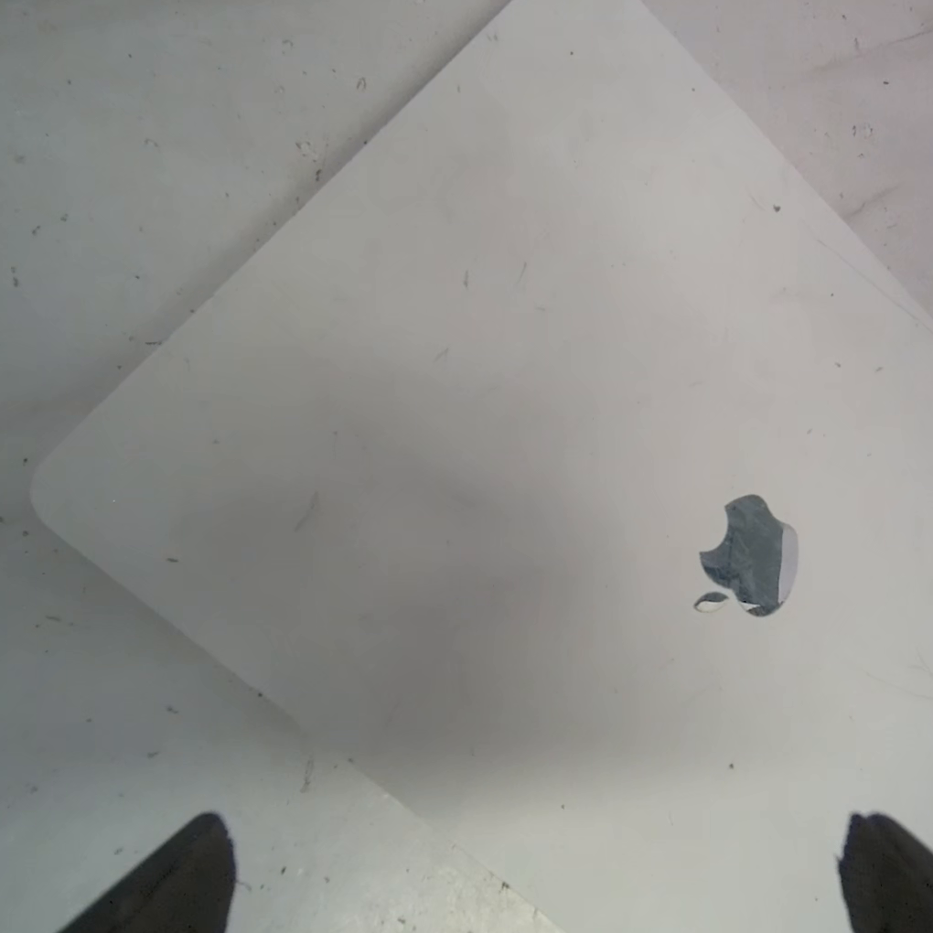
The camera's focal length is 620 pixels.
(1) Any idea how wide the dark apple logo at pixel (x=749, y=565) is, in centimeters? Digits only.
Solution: 2.6
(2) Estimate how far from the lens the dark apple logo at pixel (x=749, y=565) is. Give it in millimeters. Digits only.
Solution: 181
